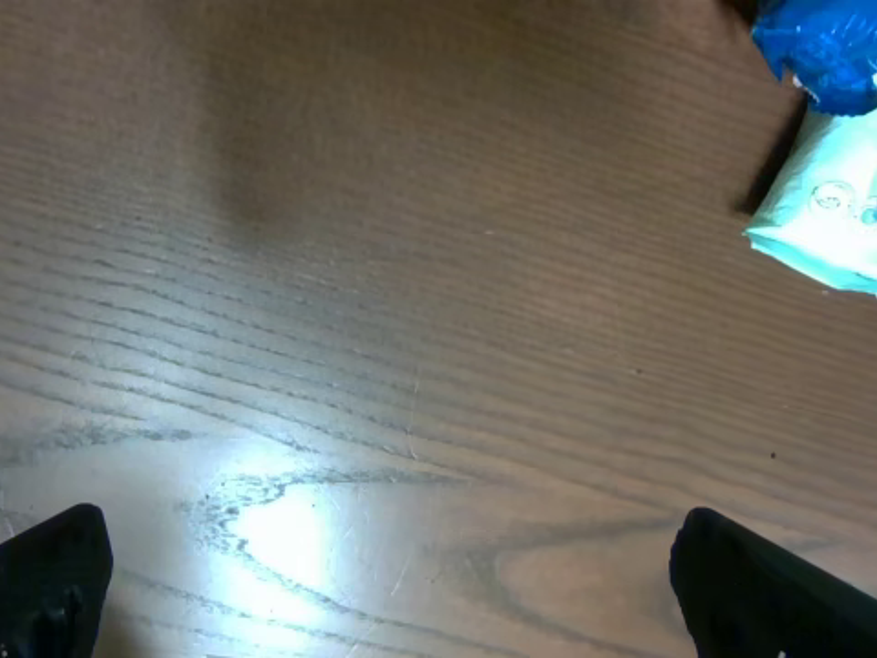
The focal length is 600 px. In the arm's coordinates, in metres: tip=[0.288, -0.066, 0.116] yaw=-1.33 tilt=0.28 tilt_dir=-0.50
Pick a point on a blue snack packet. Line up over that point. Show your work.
Blue snack packet: pixel (828, 39)
Spot straight below the gripper: (319, 337)
Error right in the picture ≈ 0.150 m
Error up in the picture ≈ 0.098 m
Picture right, in the arm's axes = (cos(yaw), sin(yaw)) = (cos(-1.33), sin(-1.33)) = (0.238, -0.971)
Picture up, in the arm's axes = (-sin(yaw), cos(yaw)) = (0.971, 0.238)
Move = error right × picture right + error up × picture up = 0.150 × (0.238, -0.971) + 0.098 × (0.971, 0.238) = (0.131, -0.122) m
Goal = tip + move = (0.288, -0.066) + (0.131, -0.122) = (0.419, -0.188) m
Length of the move = √(0.131² + (-0.122)²) = 0.179 m
Lined up to begin with (within 0.02 m)? 0.179 ≥ 0.02, so no
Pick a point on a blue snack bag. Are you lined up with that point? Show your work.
Blue snack bag: pixel (852, 222)
Spot straight below the gripper: (319, 337)
Error right in the picture ≈ 0.187 m
Error up in the picture ≈ 0.044 m
Picture right, in the arm's axes = (cos(yaw), sin(yaw)) = (cos(-1.33), sin(-1.33)) = (0.238, -0.971)
Picture up, in the arm's axes = (-sin(yaw), cos(yaw)) = (0.971, 0.238)
Move = error right × picture right + error up × picture up = 0.187 × (0.238, -0.971) + 0.044 × (0.971, 0.238) = (0.087, -0.171) m
Goal = tip + move = (0.288, -0.066) + (0.087, -0.171) = (0.375, -0.237) m
Length of the move = √(0.087² + (-0.171)²) = 0.192 m
Lined up (within 0.02 m)? 0.192 ≥ 0.02, so no
